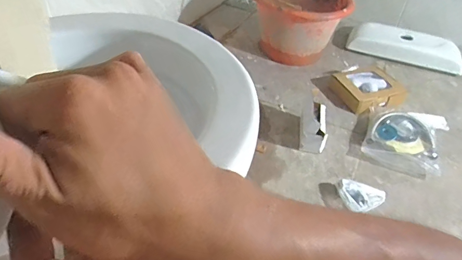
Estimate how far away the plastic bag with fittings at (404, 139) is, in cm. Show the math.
Endpoints: (360, 149), (438, 164)
Real size ≈ 19.0 cm
Size in pixels = sqrt((438 - 360)^2 + (164 - 149)^2) = 79 px
Focal length ≈ 370 px
Depth = focal length * real size / size in pixels = 370 * 19.0 / 79 = 89.0 cm
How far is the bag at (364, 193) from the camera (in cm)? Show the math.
Endpoints: (336, 186), (384, 201)
Real size ≈ 10.0 cm
Size in pixels = sqrt((384 - 336)^2 + (201 - 186)^2) = 50 px
Depth = focal length * real size / size in pixels = 370 * 10.0 / 50 = 74.0 cm
